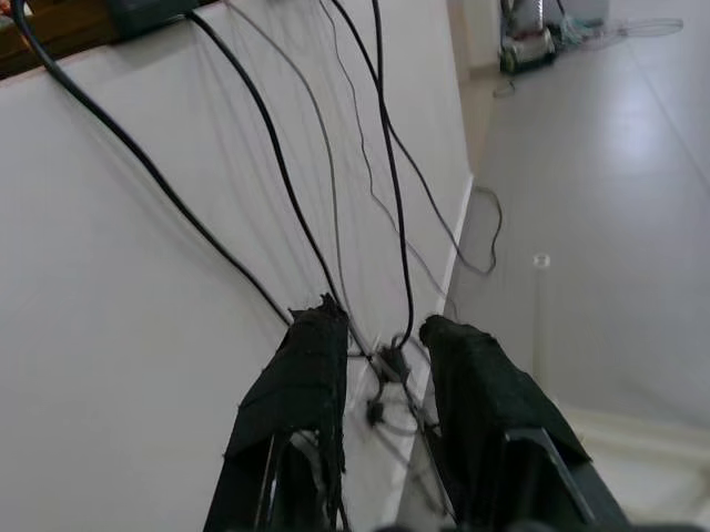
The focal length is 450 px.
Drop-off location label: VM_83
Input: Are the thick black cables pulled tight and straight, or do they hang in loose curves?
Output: In loose curves
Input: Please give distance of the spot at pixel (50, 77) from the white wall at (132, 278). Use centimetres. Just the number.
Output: 11.9
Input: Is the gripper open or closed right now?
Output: The gripper is open, with a gap between its two fingers.
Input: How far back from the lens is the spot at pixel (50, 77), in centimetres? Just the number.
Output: 24.2
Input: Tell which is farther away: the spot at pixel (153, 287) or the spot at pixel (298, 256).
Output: spot at pixel (298, 256)
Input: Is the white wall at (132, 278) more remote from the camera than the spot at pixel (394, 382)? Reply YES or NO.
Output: NO
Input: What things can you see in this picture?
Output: There are black and grey cables, a white wall, a pale shiny floor, two dark gripper fingers and some clutter in the far corner.
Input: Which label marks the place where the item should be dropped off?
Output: The drop-off location is labelled VM_83.
